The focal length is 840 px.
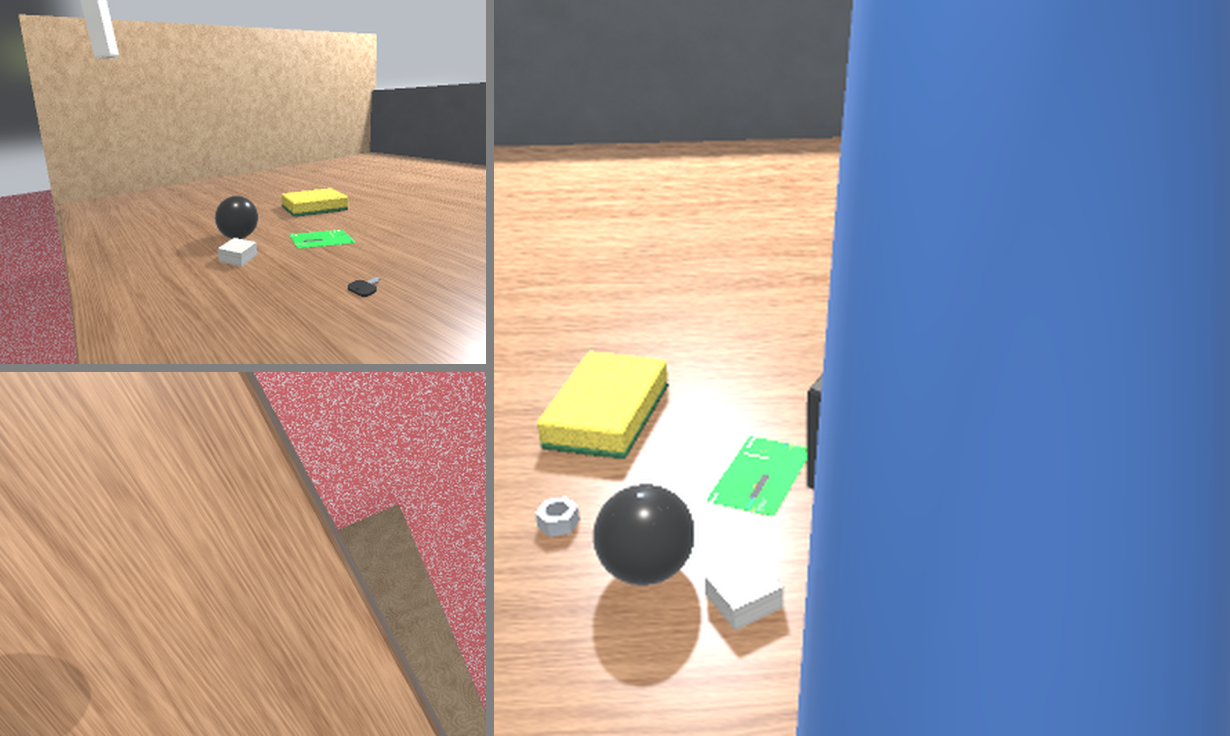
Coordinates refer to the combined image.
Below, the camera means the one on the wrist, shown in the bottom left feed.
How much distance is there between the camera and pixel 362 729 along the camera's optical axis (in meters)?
0.44

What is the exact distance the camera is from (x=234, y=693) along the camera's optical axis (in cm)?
42.3

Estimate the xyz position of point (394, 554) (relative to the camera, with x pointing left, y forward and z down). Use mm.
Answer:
(-193, 1129, 1)

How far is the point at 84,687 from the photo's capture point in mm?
416

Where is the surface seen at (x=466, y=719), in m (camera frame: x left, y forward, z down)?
(-0.218, 0.874, 0.166)

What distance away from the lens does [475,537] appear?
4.105 feet

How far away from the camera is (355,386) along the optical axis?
3.642 feet

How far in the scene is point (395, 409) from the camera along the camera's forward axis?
1132 millimetres

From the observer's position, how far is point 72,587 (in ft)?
1.25

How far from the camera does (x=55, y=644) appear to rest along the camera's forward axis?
40.0 centimetres

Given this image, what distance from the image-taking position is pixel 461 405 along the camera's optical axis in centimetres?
113.5
